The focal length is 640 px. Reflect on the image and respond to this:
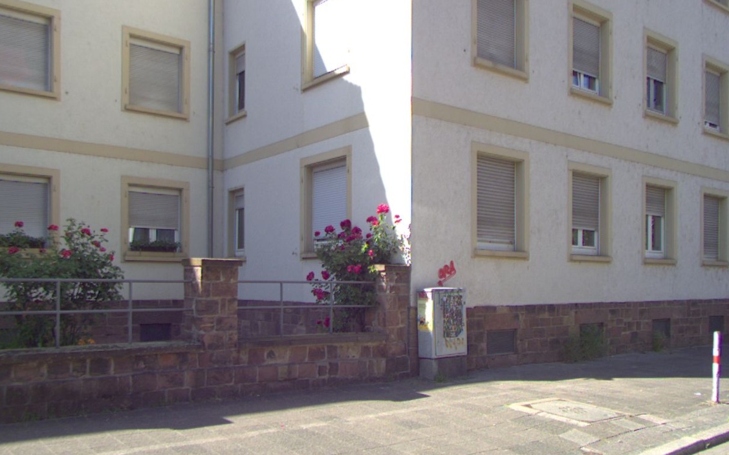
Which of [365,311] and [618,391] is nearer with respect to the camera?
[618,391]

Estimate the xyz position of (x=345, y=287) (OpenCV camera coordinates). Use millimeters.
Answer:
(-289, 860, 9569)

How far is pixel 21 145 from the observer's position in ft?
38.0

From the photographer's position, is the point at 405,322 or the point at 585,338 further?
the point at 585,338

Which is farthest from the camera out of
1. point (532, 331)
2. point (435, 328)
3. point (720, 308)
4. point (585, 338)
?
point (720, 308)

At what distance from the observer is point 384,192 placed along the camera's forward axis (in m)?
10.2

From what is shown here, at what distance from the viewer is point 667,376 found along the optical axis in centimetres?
1053

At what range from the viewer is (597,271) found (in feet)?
41.9

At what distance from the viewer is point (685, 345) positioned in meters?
14.8

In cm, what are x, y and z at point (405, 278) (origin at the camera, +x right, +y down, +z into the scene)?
(59, 73, 953)

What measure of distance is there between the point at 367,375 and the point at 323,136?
4.45 metres

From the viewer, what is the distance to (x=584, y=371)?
34.9ft

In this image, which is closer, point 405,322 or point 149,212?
point 405,322

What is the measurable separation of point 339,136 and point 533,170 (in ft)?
11.3

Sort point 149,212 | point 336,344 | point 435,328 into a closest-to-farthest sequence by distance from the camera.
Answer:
point 336,344 < point 435,328 < point 149,212

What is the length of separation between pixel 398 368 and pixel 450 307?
1.15m

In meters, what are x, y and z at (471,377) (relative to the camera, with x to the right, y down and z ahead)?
(1.57, 2.13, 9.54)

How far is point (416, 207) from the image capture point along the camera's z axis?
9.77 meters

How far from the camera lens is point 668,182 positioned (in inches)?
581

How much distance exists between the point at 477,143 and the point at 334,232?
9.33ft

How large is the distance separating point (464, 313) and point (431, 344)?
0.75 meters

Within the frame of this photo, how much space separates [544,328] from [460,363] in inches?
102

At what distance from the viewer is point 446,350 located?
941cm
